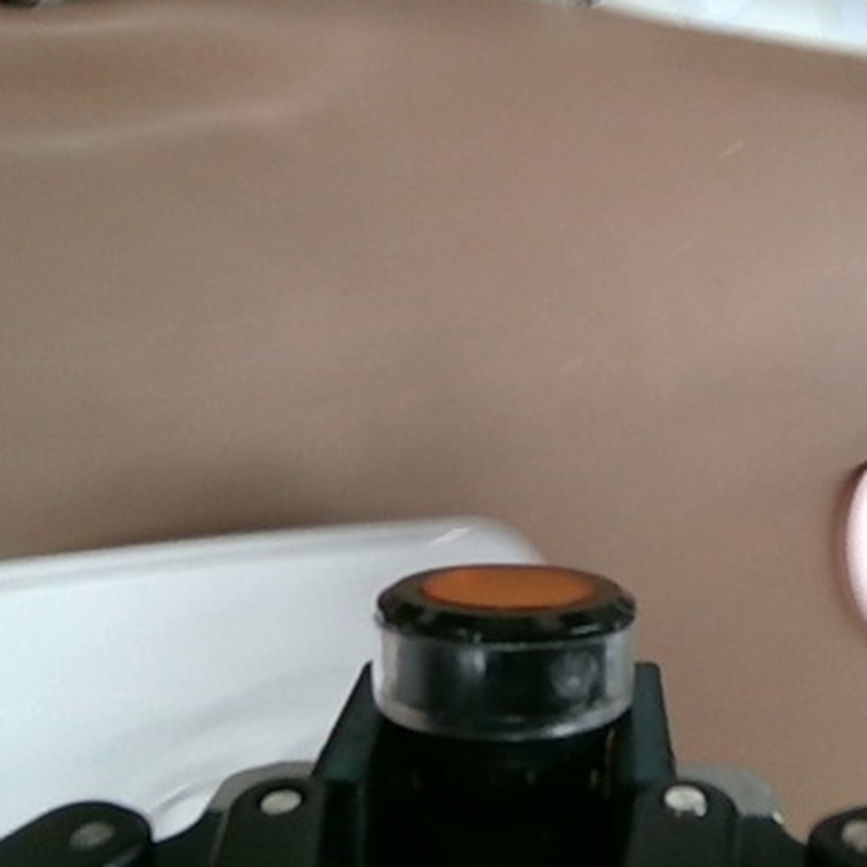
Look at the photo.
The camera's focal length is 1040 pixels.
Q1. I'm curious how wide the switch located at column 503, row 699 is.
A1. 1.3 in.

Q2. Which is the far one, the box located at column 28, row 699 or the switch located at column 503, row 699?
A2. The box.

